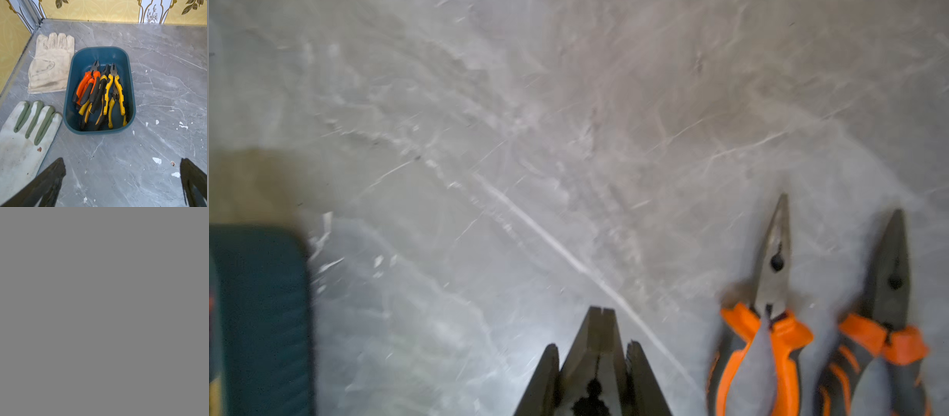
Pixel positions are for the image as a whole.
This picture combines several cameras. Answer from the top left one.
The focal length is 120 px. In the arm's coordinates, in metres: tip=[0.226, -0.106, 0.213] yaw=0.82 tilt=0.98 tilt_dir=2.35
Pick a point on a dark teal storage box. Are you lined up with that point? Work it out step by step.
Dark teal storage box: pixel (79, 55)
Going straight down, the gripper lands at: (116, 167)
Error right in the image ~ -0.116 m
Error up in the image ~ 0.276 m
Image right, in the arm's axes = (cos(yaw), sin(yaw)) = (cos(0.82), sin(0.82)) = (0.682, 0.731)
Image up, in the arm's axes = (-sin(yaw), cos(yaw)) = (-0.731, 0.682)
Move = error right * image right + error up * image up = -0.116 * (0.682, 0.731) + 0.276 * (-0.731, 0.682) = (-0.281, 0.103) m
New position = tip + move = (0.226, -0.106) + (-0.281, 0.103) = (-0.055, -0.003) m
Distance to move = sqrt((-0.281)**2 + 0.103**2) = 0.299 m
Lined up (within 0.02 m)? 0.299 >= 0.02, so no
